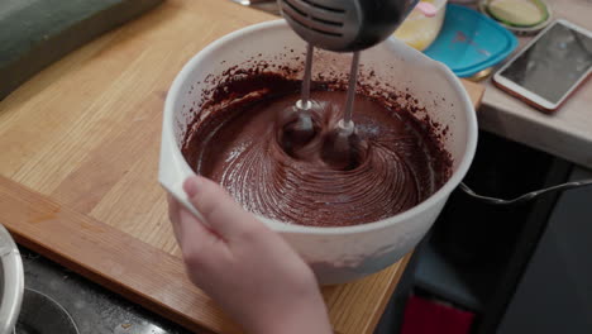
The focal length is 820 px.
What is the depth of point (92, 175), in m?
0.715
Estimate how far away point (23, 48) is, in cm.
76.7
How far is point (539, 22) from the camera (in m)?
0.909
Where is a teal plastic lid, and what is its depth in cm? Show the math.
Position in the image: (471, 42)
Endpoints: (434, 41), (518, 43)
Size in the image = √((518 − 434)² + (43 − 41)²) = 84 px
Real size ≈ 9.2 cm
Distance = focal length × real size ÷ size in the image = 820 × 9.2 ÷ 84 = 89.8 cm
